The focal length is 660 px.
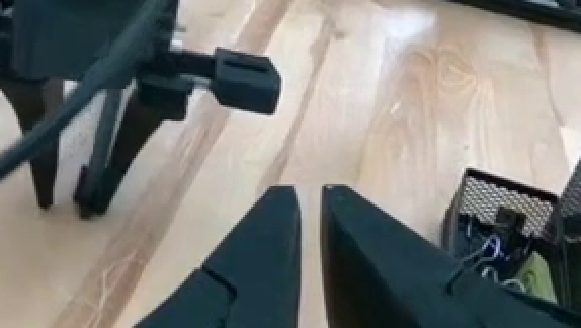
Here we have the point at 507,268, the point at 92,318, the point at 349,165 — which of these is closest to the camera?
the point at 92,318

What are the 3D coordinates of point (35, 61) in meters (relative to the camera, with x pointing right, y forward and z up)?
(-0.103, 0.254, 0.041)

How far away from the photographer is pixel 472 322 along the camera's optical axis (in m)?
0.065

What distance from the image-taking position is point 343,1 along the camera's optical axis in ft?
2.086

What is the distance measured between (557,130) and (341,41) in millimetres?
184

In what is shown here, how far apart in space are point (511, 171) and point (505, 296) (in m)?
0.407

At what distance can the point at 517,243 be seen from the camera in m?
0.364

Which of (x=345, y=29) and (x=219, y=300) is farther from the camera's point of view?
(x=345, y=29)

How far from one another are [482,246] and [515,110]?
0.198m

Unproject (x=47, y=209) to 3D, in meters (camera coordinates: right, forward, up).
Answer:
(-0.128, 0.339, -0.024)

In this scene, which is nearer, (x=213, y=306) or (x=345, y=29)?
(x=213, y=306)

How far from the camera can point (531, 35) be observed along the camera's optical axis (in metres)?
0.652

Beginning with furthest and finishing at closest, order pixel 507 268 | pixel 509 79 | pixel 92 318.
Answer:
pixel 509 79, pixel 507 268, pixel 92 318

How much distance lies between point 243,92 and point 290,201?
0.225 metres

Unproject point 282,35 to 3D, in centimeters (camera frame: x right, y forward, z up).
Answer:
(-0.8, 55.2, 11.0)

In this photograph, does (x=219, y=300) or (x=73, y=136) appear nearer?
(x=219, y=300)

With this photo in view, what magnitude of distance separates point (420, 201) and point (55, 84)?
225 millimetres

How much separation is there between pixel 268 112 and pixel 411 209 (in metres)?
0.124

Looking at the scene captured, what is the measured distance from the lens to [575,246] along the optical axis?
13.06 inches

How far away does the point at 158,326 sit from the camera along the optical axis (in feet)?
0.208

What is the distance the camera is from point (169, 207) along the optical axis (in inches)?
14.17

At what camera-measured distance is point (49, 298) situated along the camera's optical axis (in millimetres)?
298

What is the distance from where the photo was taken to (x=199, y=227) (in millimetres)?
354
